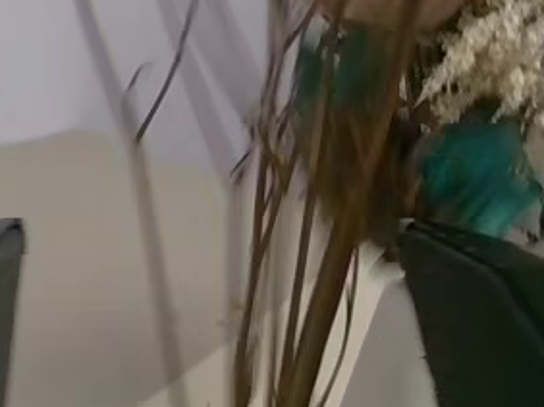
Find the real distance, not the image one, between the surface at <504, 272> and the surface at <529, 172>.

Approximately 0.11 metres.

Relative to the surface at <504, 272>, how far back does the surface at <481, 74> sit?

I'd say 0.10 metres.

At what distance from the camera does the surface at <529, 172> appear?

Maybe 0.19 metres.

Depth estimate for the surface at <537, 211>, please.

It's roughly 0.20 metres from the lens.

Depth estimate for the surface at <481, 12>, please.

0.18 metres, roughly.

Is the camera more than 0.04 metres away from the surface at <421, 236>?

Yep

